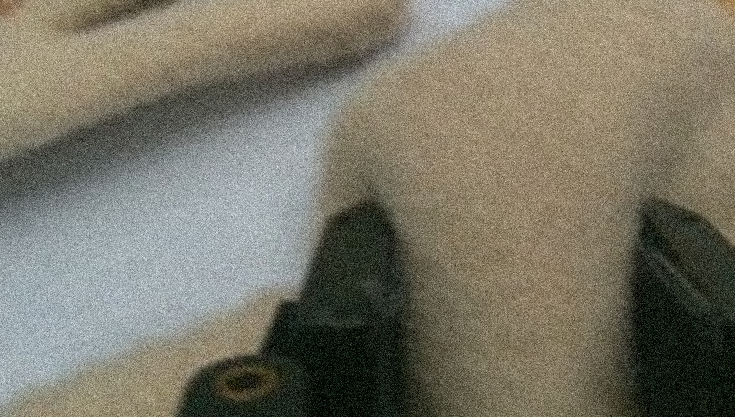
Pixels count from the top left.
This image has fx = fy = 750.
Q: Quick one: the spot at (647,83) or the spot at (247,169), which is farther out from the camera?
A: The spot at (247,169) is more distant.
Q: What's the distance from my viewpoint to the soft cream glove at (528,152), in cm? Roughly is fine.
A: 8 cm.
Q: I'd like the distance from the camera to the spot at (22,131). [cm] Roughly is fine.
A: Its depth is about 12 cm.
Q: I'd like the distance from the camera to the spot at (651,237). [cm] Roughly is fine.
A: Depth: 8 cm.
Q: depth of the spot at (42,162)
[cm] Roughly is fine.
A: Depth: 14 cm.
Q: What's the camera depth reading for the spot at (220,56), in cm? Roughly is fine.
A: Estimated at 13 cm.
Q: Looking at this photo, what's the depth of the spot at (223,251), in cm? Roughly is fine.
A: The camera is 13 cm from the spot at (223,251).
